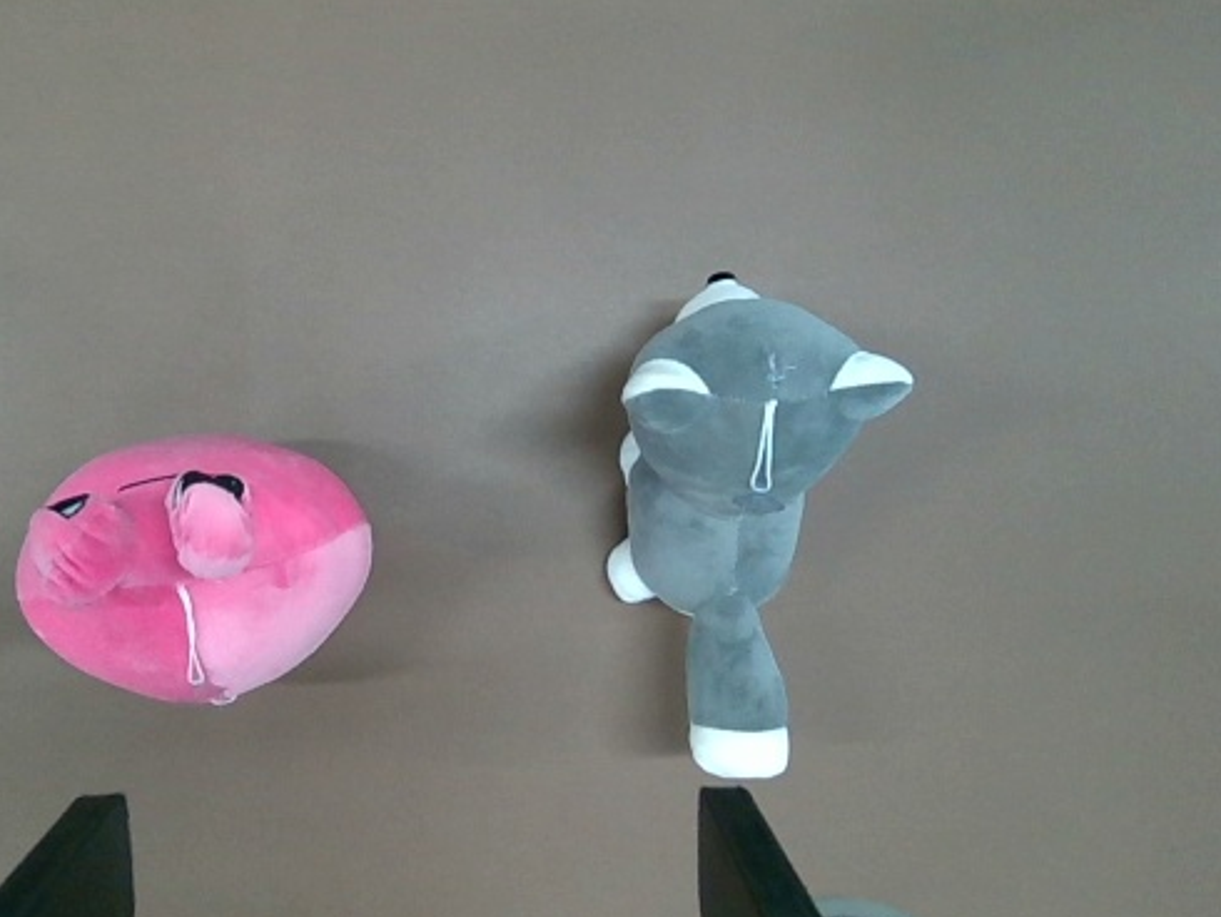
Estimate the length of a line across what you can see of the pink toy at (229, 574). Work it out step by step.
Actual size ≈ 17.5 cm
Opposite edges: (30, 525), (349, 605)
Apparent size = √((349 - 30)² + (605 - 525)²) = 329 px
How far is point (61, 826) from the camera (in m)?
0.14
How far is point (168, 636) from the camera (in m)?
0.47
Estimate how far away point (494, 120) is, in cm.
60.9
